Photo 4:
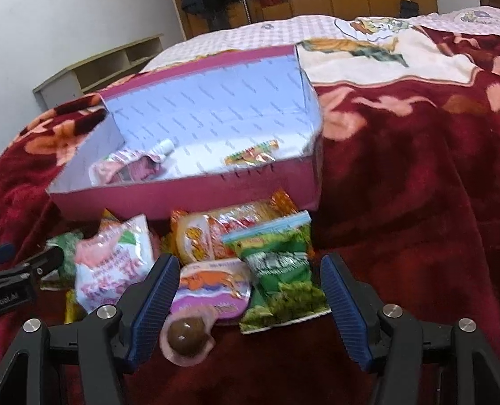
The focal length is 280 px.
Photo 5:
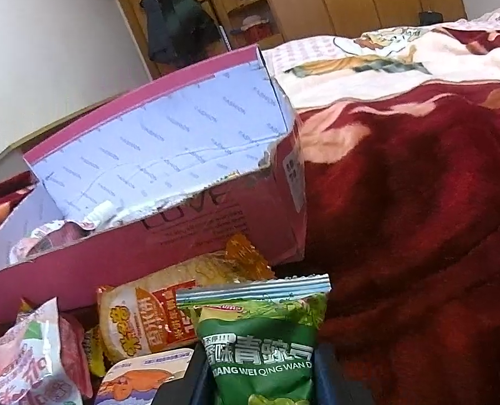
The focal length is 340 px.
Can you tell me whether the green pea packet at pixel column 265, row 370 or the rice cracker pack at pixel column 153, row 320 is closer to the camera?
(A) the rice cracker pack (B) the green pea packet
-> B
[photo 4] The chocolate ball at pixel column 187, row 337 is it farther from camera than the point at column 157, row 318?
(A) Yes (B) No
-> A
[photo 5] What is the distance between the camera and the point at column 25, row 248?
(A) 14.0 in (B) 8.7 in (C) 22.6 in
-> B
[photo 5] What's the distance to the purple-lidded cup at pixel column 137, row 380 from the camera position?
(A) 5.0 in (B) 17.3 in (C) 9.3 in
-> A
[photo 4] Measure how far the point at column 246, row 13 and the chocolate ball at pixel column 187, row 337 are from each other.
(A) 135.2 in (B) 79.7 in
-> A
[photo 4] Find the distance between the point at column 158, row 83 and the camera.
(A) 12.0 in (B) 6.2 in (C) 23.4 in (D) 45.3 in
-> A
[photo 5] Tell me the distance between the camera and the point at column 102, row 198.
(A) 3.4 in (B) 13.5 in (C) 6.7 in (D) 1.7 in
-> B
